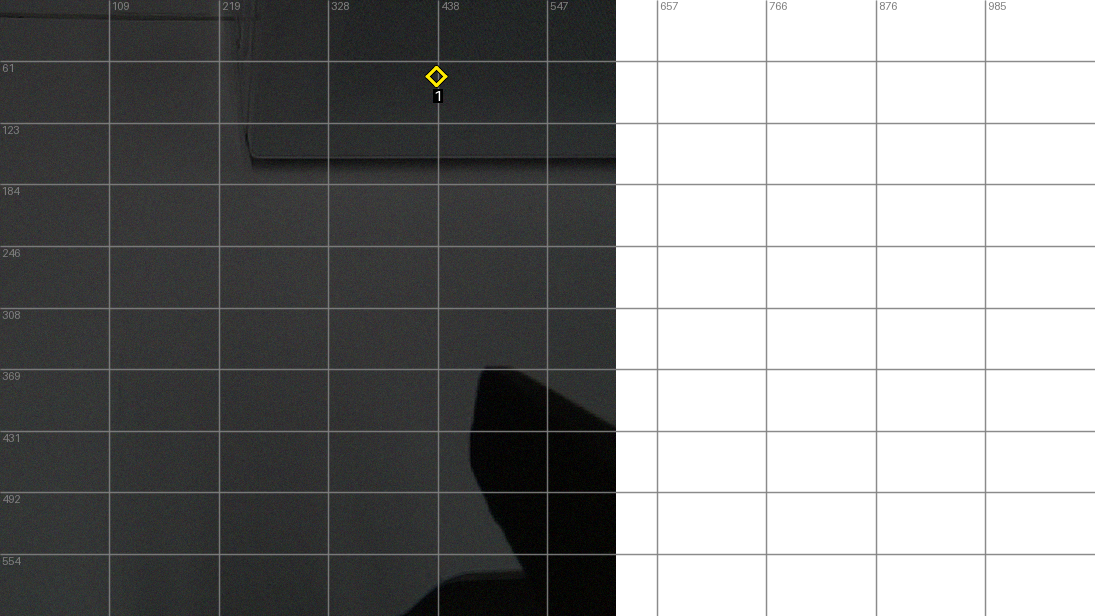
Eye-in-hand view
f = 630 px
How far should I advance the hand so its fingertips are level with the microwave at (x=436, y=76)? 394mm
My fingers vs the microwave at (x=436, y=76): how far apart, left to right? 161mm right
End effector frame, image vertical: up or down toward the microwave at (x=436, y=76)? up
